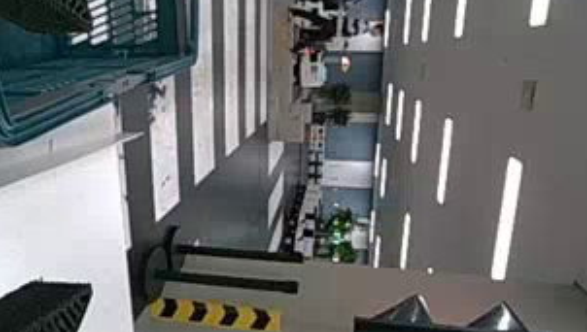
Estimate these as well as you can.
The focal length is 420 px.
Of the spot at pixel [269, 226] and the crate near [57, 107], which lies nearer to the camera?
the crate near [57, 107]
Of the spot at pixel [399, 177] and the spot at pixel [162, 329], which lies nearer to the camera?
the spot at pixel [162, 329]
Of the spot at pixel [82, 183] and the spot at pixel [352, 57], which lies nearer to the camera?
the spot at pixel [82, 183]
